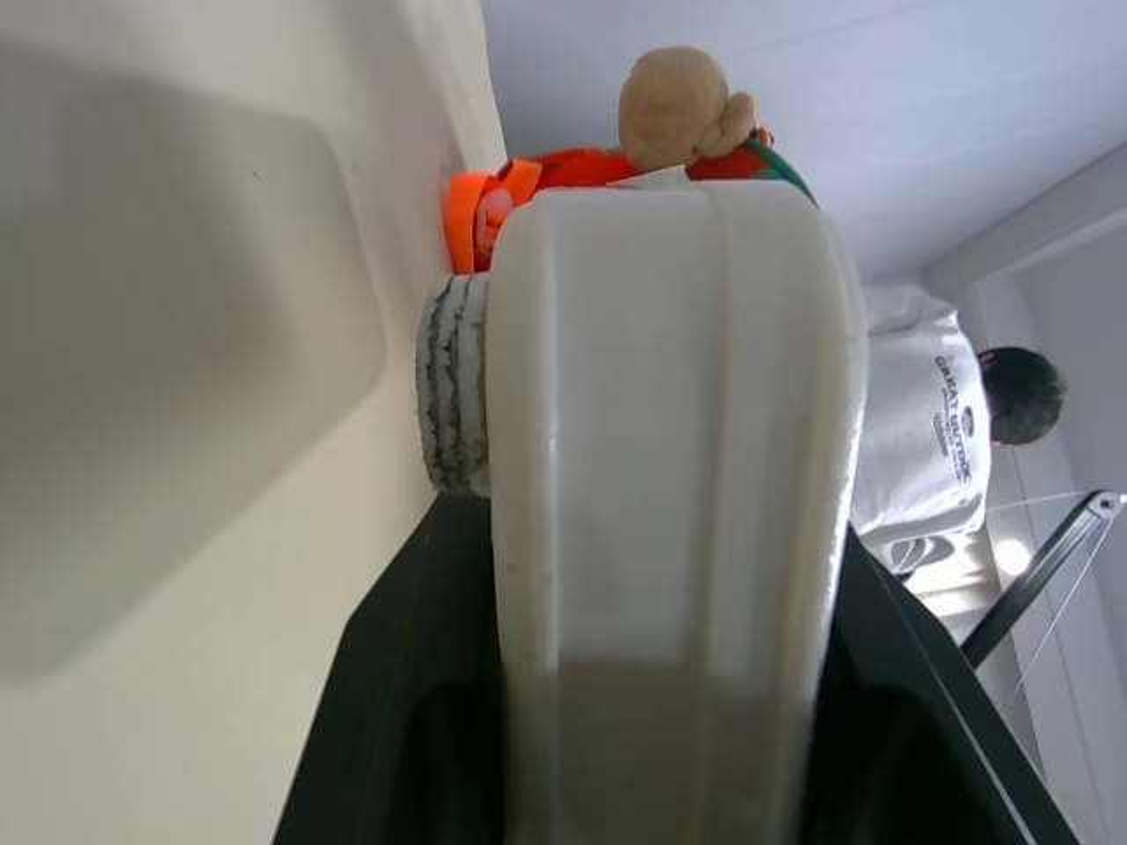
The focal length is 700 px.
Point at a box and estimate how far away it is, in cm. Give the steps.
Position in the image: (670, 442)
Edge pixels: (492, 506), (847, 506)
Size in the image = 847 − 492 = 355 px
Actual size ≈ 3.1 cm
Depth = focal length × actual size / size in the image = 700 × 3.1 / 355 = 6.1 cm
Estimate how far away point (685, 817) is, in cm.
6.1
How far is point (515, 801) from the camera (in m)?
0.063
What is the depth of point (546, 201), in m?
0.063
